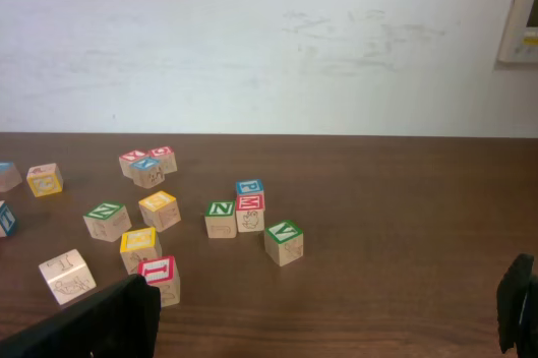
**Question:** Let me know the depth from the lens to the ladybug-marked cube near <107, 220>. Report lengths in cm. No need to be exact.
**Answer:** It's roughly 35 centimeters from the lens.

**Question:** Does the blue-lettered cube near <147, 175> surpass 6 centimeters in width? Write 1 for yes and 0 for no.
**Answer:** 0

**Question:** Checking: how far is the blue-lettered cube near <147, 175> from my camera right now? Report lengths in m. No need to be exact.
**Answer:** The camera is 0.45 meters from the blue-lettered cube near <147, 175>.

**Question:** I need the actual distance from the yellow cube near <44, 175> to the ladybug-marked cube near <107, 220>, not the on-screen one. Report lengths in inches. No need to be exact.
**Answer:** 6 inches or so.

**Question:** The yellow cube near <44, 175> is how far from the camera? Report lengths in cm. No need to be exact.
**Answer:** 43 centimeters from the camera.

